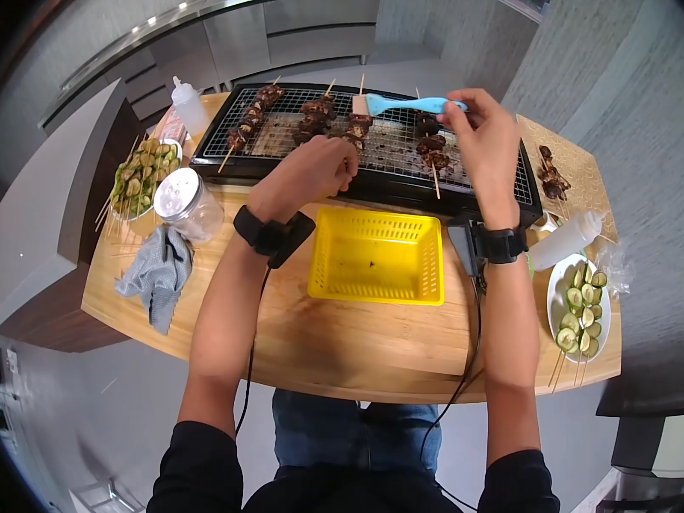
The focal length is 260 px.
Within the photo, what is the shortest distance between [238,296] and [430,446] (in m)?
0.469

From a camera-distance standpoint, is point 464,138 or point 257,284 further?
point 257,284

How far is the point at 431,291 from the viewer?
12.52 inches

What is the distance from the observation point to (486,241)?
0.244m

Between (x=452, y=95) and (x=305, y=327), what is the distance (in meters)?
0.333

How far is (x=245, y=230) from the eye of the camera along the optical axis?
236 mm

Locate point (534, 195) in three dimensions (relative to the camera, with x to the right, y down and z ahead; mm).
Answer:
(323, -104, 349)

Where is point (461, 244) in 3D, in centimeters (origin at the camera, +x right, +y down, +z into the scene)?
(13.3, -1.4, 27.3)

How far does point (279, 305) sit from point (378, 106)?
299 mm

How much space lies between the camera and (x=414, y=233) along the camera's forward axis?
0.354m

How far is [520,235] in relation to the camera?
21.0 centimetres

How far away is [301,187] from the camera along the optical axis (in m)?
0.244

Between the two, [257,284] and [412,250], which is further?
[412,250]

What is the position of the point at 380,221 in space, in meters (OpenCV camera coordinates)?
(0.050, -0.046, 0.337)

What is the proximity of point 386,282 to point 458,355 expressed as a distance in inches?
5.68

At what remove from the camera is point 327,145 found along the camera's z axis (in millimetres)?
267

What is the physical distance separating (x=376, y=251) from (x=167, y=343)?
35.7cm

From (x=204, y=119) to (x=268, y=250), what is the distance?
1.075 feet

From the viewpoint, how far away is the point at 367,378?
0.318 metres

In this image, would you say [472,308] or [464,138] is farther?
[472,308]

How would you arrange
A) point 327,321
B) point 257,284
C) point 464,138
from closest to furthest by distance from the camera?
point 464,138, point 257,284, point 327,321

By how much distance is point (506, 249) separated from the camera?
0.223 metres

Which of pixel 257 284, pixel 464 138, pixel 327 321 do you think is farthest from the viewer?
pixel 327 321
